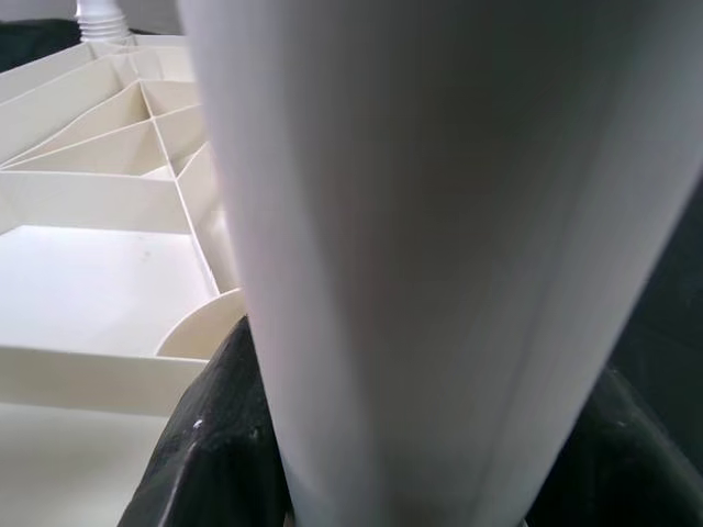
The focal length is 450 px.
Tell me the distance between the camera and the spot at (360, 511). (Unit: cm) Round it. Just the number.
6
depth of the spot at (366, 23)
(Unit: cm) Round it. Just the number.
4
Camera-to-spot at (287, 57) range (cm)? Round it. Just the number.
4
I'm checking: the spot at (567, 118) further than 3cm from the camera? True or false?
true
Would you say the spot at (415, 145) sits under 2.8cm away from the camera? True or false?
false
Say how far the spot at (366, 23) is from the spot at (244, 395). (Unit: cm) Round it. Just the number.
5
